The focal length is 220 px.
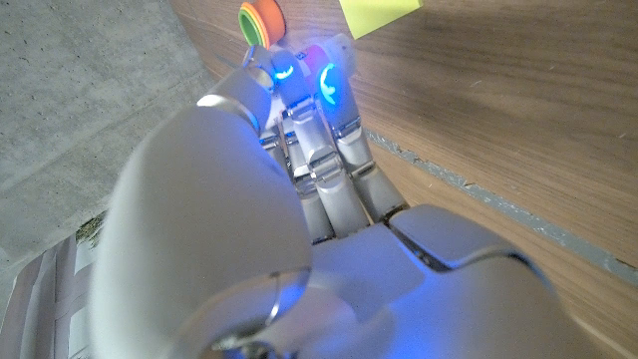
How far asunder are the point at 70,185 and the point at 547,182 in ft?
4.54

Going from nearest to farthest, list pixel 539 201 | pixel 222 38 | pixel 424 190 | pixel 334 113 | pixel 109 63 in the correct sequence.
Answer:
pixel 334 113 → pixel 539 201 → pixel 424 190 → pixel 222 38 → pixel 109 63

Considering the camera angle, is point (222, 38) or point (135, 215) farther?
point (222, 38)

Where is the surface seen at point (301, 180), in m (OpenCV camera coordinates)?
(-0.007, -0.002, 0.127)

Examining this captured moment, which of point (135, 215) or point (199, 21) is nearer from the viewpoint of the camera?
point (135, 215)

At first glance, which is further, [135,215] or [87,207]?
[87,207]

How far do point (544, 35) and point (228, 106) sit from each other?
17.8 centimetres

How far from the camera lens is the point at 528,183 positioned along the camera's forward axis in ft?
0.60

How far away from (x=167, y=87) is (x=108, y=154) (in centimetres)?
36.2

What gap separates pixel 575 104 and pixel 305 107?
0.538 ft

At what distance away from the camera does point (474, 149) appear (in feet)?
0.67

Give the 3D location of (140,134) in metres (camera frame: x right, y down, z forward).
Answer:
(-0.779, -0.208, 0.999)

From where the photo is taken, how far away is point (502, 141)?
0.590 feet

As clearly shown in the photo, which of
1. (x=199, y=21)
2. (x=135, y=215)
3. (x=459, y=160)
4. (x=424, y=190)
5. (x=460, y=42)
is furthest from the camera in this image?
(x=199, y=21)

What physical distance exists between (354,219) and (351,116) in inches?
1.97

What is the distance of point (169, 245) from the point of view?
4.4 cm

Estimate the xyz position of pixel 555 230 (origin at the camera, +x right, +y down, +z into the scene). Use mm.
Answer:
(205, 36, 189)

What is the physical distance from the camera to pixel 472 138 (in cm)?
19.9

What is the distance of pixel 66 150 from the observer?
859 mm

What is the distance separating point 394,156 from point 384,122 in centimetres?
4.7

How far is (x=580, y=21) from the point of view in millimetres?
116

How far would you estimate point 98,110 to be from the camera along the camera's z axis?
87.3 centimetres

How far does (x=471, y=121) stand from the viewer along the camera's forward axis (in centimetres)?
19.0
